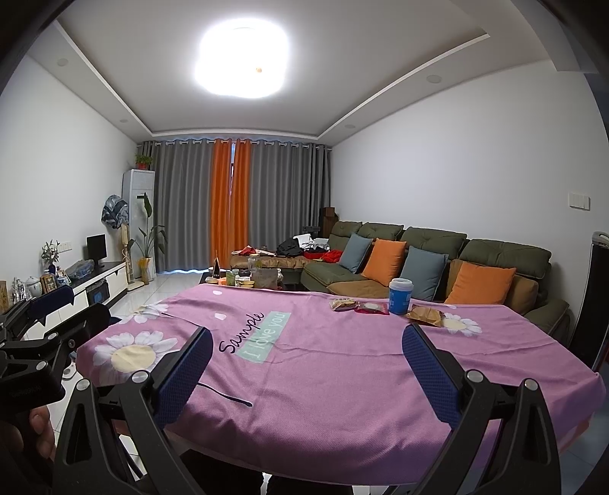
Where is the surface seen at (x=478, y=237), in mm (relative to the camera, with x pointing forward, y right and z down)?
(1428, 1315, -207)

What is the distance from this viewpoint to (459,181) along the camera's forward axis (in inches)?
61.22

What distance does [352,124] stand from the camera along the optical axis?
283.0 centimetres

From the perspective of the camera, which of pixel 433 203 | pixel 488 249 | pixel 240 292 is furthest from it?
pixel 433 203

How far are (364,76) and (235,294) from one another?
2381mm

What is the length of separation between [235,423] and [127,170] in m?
4.008

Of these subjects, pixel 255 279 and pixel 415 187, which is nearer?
pixel 255 279

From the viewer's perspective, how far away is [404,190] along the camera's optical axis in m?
2.244

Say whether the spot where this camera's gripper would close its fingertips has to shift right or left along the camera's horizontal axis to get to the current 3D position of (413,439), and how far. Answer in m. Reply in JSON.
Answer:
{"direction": "right", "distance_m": 0.106}

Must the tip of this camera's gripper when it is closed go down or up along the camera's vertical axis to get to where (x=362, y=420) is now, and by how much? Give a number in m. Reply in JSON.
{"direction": "down", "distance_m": 0.130}

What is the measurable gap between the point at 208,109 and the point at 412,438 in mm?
3405

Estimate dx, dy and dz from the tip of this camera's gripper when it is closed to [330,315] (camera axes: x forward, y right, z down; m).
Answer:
(0.366, 0.050, 0.074)

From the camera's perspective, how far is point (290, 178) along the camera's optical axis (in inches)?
148.66

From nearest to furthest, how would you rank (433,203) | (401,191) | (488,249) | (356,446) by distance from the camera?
1. (356,446)
2. (488,249)
3. (433,203)
4. (401,191)

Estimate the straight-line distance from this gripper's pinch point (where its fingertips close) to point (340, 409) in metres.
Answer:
0.161

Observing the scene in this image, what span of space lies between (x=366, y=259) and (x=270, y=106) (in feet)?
7.394

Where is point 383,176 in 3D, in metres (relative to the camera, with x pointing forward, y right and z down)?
(2.583, 0.933, -1.064)

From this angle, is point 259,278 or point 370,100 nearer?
point 259,278

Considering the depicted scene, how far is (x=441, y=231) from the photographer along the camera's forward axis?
164.2 cm

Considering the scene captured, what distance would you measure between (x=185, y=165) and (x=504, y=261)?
4.162 meters

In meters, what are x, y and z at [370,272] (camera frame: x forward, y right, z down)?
(2.070, 0.582, 0.079)

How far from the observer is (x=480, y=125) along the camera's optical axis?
1.232m

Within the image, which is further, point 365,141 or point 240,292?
point 365,141

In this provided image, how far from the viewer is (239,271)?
184.9 cm

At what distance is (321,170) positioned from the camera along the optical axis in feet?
12.803

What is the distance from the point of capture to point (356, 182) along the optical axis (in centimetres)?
318.5

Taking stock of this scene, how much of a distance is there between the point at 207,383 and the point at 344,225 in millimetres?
2991
